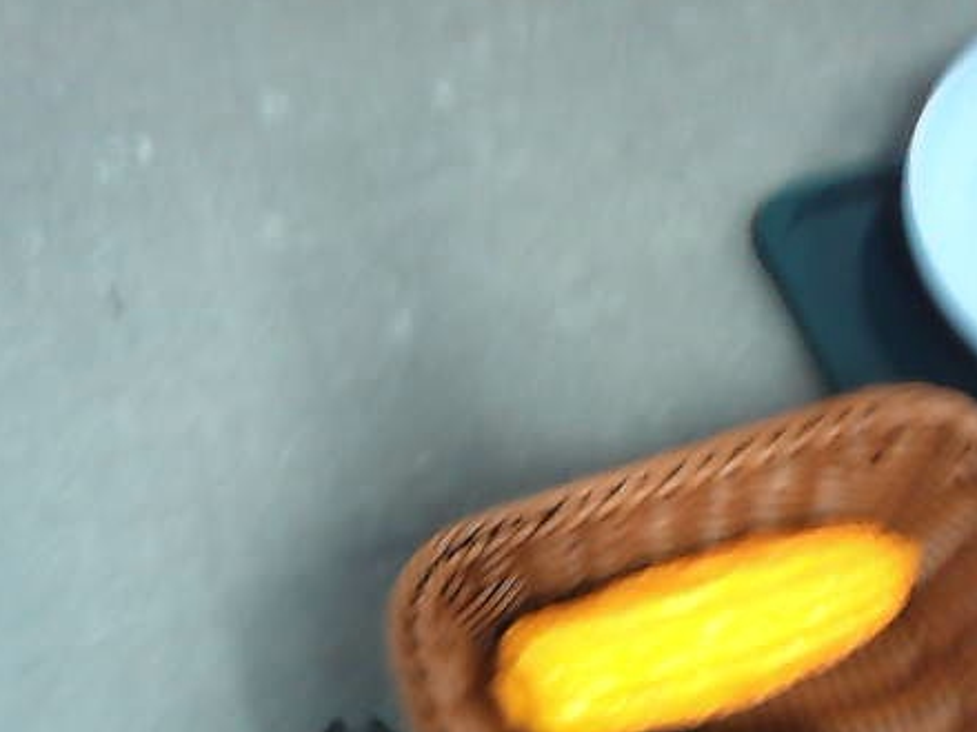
1. need distance the wicker basket located at (947, 702) to the yellow corn cob located at (693, 637)
Roughly is fine.
10 centimetres.
2. longest dimension the yellow corn cob
Roughly is fine.
14 centimetres.
3. Depth of the wicker basket from the viewer? Roughly is fine.
33 centimetres.
